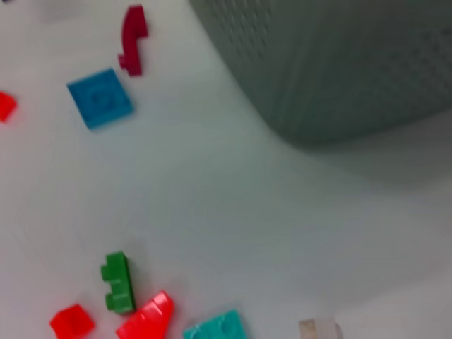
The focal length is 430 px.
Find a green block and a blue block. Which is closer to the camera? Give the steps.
Green block: pixel (120, 301), depth: about 22.9 cm
Blue block: pixel (102, 102), depth: about 27.9 cm
Compare the depths: 22.9 < 27.9
Closer: green block
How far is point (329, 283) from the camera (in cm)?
25.0
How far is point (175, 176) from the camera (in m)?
0.272
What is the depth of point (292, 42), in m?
0.201
